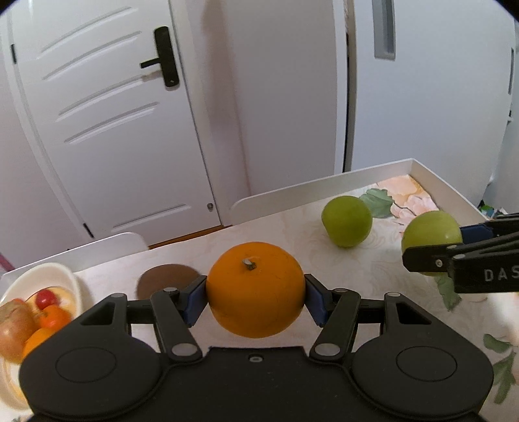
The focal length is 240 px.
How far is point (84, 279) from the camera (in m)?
0.238
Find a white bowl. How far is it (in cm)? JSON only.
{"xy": [54, 277], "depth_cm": 21.7}
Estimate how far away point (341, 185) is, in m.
0.283
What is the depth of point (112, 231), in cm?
118.5
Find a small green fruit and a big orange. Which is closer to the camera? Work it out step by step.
Small green fruit: at (346, 218), depth ≈ 21.3 cm
Big orange: at (255, 287), depth ≈ 11.6 cm
Compare the depths: 11.6 < 21.3
Closer: big orange
